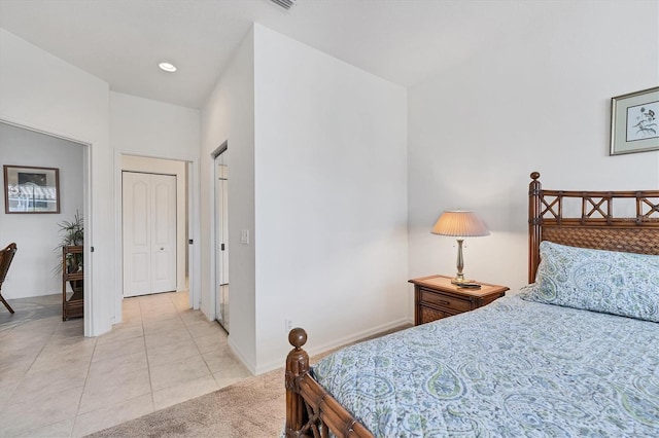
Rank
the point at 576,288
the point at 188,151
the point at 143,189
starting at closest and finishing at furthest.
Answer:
the point at 576,288
the point at 188,151
the point at 143,189

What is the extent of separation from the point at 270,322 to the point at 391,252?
5.15 feet

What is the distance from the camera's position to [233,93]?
281cm

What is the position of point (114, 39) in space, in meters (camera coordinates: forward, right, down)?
(2.57, -1.88, -1.57)

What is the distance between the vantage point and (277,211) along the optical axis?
2.47m

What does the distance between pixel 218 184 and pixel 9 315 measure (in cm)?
322

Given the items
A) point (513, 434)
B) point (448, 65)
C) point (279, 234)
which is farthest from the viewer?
point (448, 65)

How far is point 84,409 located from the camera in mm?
1936

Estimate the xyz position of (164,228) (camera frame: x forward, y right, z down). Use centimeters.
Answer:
(498, -281, 17)

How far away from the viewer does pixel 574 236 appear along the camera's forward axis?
2074mm

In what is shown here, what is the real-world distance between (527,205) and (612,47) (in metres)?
1.19

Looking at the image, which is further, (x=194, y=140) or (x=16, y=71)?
(x=194, y=140)

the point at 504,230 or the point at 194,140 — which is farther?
the point at 194,140

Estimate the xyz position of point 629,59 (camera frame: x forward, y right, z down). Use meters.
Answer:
(1.96, 2.00, -1.07)

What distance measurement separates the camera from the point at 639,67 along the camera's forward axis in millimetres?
1923

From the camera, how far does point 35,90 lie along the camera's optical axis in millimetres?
2682

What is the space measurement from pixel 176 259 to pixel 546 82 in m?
5.49

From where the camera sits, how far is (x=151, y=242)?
4883mm

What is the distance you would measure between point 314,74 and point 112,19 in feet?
5.36

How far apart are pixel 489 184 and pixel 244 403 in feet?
8.83

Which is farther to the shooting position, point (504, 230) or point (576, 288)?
point (504, 230)

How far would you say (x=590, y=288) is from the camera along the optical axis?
1.63m

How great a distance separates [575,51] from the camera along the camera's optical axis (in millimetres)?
2184
